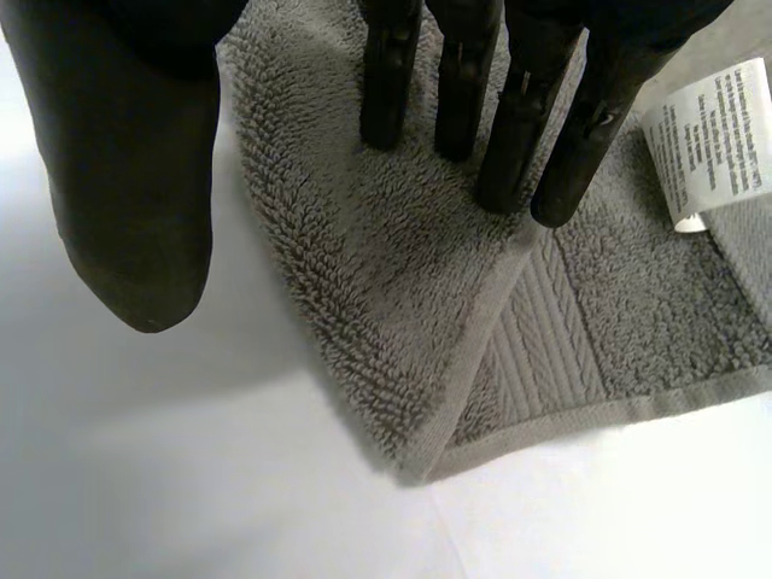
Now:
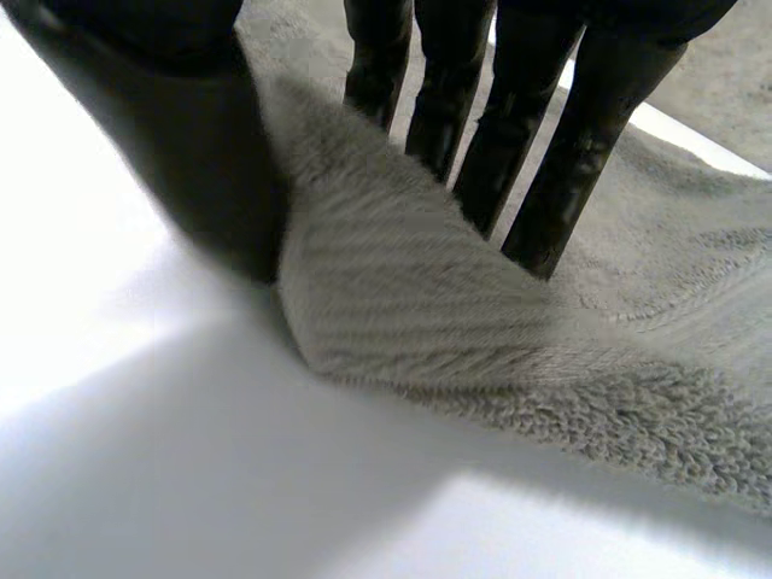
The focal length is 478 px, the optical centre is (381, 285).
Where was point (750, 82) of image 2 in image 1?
out of view
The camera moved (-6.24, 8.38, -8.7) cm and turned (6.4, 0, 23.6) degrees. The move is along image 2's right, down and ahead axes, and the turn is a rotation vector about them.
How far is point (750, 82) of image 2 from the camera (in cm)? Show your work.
Match in image 1: out of view, so can't triangulate
Depth by eye ≈ 57.4 cm
